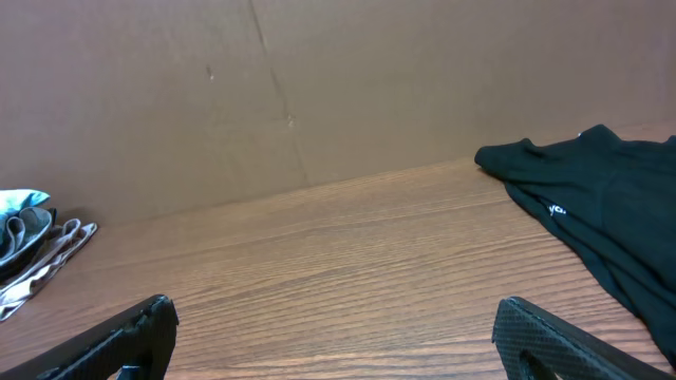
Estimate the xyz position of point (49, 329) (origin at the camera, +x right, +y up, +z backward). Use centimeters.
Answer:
(-37.1, -18.4, -44.0)

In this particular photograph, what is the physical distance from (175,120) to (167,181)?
128 mm

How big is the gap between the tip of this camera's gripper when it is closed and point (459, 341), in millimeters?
240

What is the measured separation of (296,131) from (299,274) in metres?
0.276

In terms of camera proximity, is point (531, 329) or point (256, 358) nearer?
point (531, 329)

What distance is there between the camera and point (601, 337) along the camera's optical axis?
0.860ft

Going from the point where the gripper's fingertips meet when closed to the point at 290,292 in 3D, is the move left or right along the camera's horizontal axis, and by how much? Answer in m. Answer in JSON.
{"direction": "left", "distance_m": 0.050}

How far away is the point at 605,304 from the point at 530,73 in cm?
39.0

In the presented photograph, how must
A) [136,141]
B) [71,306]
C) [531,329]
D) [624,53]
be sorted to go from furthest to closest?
[136,141] > [624,53] > [71,306] > [531,329]

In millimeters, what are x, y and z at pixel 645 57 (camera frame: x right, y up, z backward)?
(480, 202, -525)

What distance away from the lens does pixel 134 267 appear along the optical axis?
0.533 m

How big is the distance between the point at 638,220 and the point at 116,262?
708mm

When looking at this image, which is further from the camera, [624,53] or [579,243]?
[624,53]

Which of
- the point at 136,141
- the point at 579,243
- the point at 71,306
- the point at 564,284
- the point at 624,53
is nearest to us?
the point at 564,284

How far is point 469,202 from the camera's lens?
47.6 centimetres

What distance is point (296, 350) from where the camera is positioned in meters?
0.319

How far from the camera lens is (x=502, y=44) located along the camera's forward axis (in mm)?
523

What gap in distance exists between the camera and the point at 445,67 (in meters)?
0.542

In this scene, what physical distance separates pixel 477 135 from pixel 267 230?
391 millimetres

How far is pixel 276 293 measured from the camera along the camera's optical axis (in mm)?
399

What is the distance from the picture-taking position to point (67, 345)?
64 millimetres

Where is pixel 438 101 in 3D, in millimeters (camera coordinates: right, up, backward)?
(173, 144, -569)

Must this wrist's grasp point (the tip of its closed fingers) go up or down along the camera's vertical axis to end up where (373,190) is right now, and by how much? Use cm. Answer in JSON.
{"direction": "up", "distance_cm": 3.1}

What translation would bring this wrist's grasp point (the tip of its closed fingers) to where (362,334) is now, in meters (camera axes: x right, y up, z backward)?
(0.026, -0.101, -0.224)

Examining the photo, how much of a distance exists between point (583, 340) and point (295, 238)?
45.0 centimetres

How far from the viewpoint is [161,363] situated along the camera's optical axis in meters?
0.087
